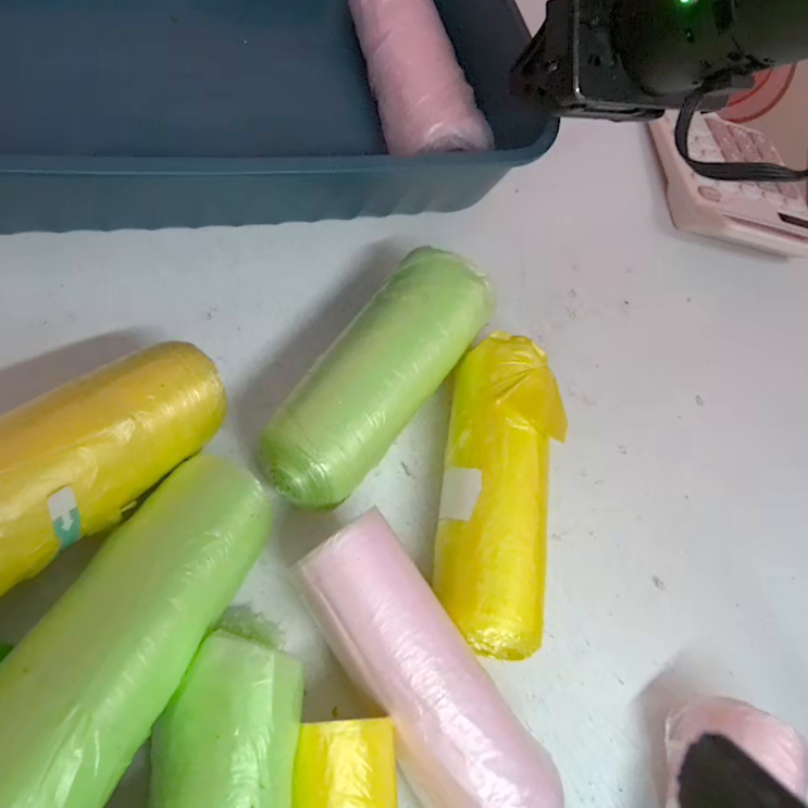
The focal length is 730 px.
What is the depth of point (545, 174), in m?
0.495
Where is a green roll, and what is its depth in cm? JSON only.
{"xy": [390, 359], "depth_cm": 34.0}
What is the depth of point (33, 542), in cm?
24.8
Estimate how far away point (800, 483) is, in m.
0.454
